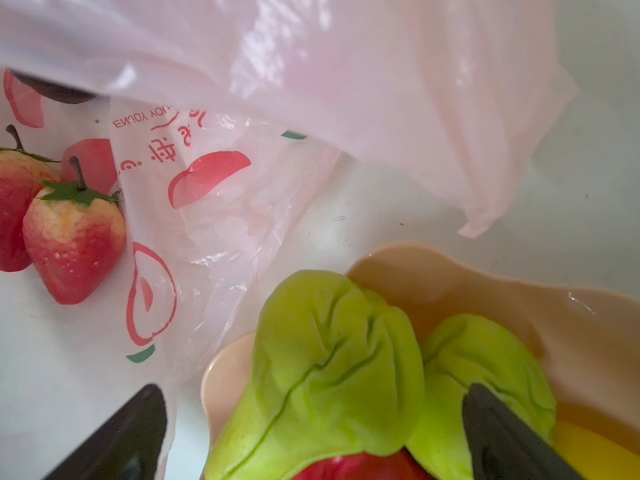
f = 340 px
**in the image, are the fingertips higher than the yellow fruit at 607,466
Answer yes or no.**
Yes.

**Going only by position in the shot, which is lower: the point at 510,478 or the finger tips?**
The point at 510,478.

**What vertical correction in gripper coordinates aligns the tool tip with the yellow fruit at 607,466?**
Down: 5.4 cm.

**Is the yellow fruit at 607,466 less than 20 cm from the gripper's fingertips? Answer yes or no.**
Yes.

